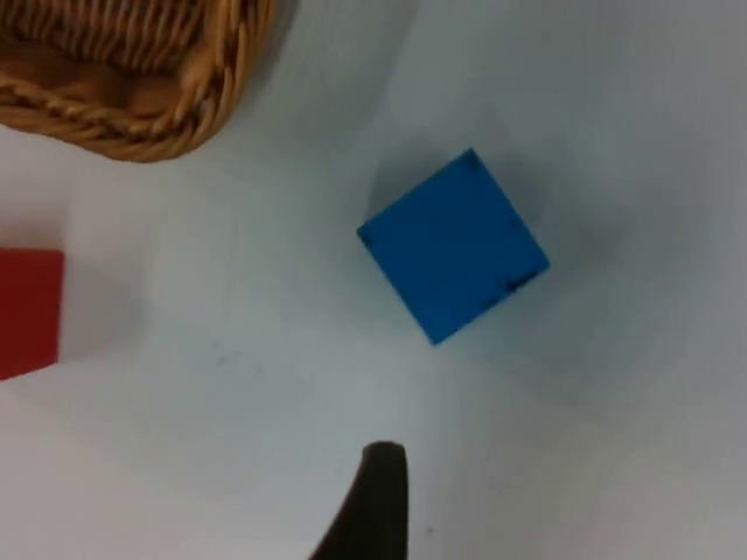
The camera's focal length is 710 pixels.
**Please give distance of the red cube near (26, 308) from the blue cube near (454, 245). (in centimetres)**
16.6 cm

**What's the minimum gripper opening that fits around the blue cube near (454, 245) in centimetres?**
5.0 cm

